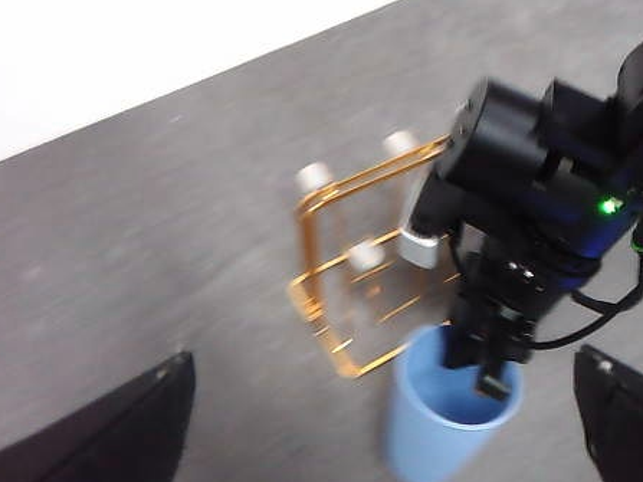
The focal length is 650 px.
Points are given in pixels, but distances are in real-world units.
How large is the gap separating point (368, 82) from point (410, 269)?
0.313m

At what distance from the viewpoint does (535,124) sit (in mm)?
332

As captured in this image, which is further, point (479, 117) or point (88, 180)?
point (88, 180)

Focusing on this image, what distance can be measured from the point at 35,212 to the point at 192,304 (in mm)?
235

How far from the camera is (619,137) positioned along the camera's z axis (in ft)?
1.040

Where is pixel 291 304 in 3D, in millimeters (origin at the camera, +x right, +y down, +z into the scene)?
(-29, 62, 647)

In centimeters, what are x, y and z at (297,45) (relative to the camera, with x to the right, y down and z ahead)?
(-3.4, -27.6, 92.9)

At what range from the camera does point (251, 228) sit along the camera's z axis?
71.8cm

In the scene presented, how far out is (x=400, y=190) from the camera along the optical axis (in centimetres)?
73.0

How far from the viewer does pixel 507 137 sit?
0.335 m

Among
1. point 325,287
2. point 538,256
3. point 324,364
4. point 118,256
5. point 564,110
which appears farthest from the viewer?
point 118,256

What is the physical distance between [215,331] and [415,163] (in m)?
0.261

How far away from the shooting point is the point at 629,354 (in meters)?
0.569

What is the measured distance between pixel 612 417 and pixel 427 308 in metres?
0.521

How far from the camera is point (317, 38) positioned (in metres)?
0.934

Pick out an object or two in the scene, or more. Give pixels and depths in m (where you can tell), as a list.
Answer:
- held cup (449, 412)
- rack (333, 282): 0.658 m

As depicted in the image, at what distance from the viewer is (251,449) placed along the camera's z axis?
55.5cm

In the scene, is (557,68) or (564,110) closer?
(564,110)
